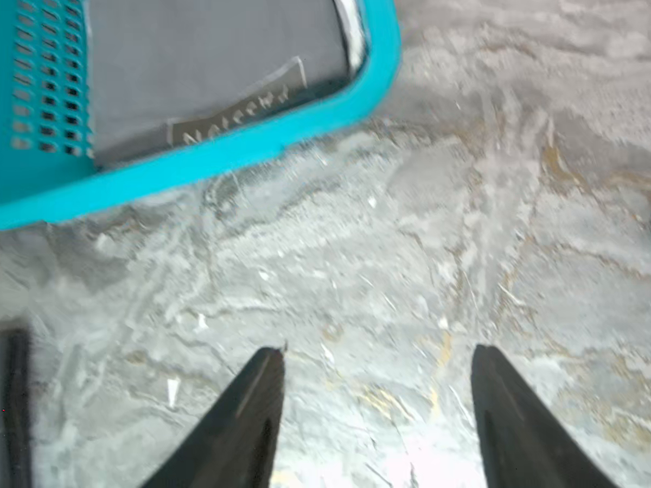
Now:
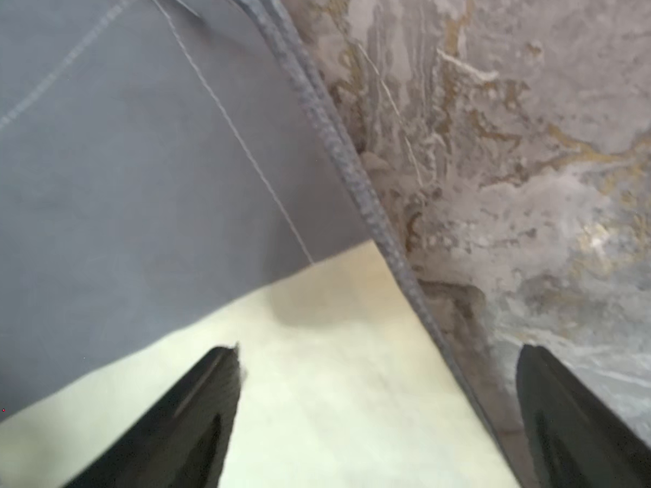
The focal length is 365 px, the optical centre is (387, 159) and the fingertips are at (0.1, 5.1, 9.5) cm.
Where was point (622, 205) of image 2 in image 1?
[577, 383]
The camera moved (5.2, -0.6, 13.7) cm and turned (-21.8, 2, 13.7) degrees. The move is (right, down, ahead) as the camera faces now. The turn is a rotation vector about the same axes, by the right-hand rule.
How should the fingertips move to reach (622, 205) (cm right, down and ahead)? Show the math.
Match in image 1: (577, 383)
Lens distortion: small
Without the rotation = (577, 383) rotated by (21.8, -2, -13.7) degrees = (566, 180)
Shift in x = 566 − 622 = -56 px
Pixels from centre = 566 − 387 = 179 px
Depth = (focal length × move right − pixels from centre × move ahead) / shift = (365 × 5.2 − 179 × 13.7) / (-56) = (1898 − 2452.3) / (-56) = -554.3 / (-56) = 9.9 cm
Right of the camera = (x − centre x) × depth / focal length = (622 − 387) × 9.9 / 365 = 6.4 cm
Down from the camera = (y − centre y) × depth / focal length = (205 − 159) × 9.9 / 365 = 1.2 cm
From the fingertips = (right, down, depth) − fingertips = (6.4, 1.2, 9.9) − (0.1, 5.1, 9.5) = (6.3, -3.9, 0.4) cm
Between the fingers? no
